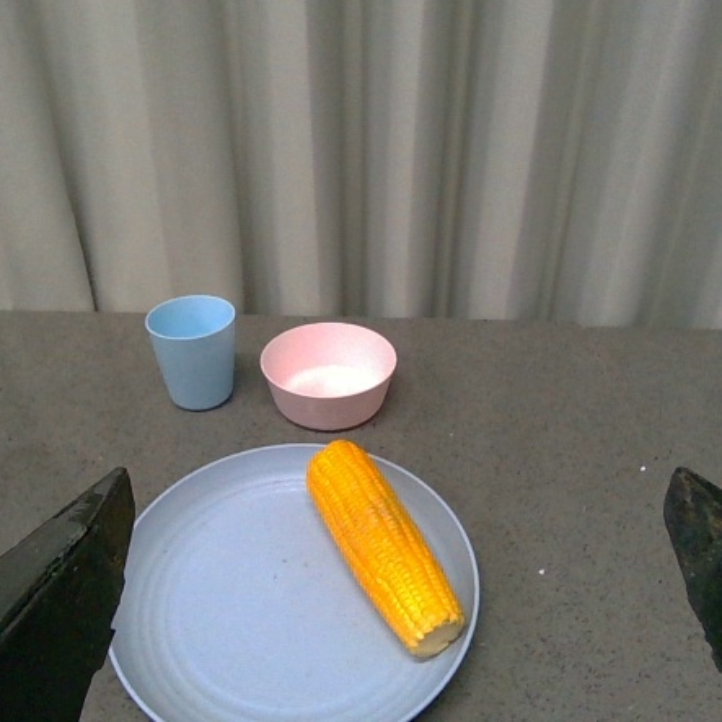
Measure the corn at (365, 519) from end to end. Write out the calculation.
True size ≈ 15.1 cm
Endpoints: (322, 451), (446, 646)
Apparent size = √((446 − 322)² + (646 − 451)²) = 231 px
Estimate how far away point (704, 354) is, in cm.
65.8
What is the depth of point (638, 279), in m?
0.696
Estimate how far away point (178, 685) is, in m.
0.354
